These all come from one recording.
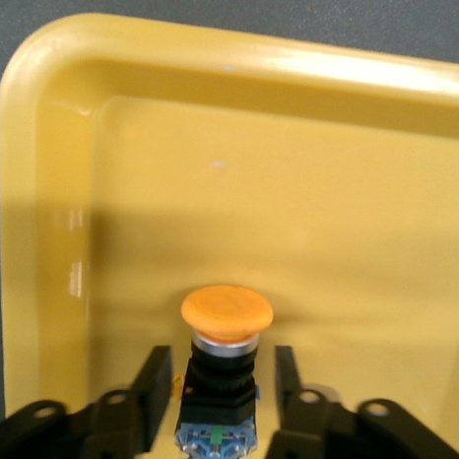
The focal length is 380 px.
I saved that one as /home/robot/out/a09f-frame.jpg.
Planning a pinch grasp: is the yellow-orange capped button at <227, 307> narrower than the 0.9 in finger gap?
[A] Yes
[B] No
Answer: [B]
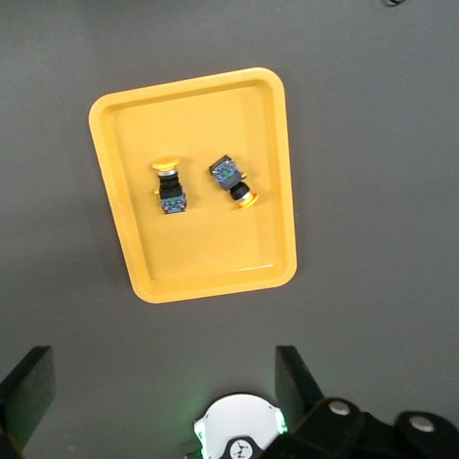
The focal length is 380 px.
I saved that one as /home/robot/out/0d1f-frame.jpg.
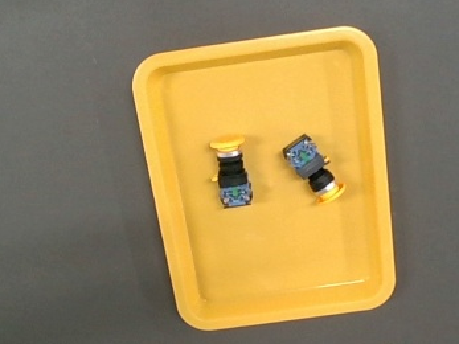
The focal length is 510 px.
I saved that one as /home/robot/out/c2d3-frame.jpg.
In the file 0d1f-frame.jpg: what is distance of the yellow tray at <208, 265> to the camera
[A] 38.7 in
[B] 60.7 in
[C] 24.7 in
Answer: [C]
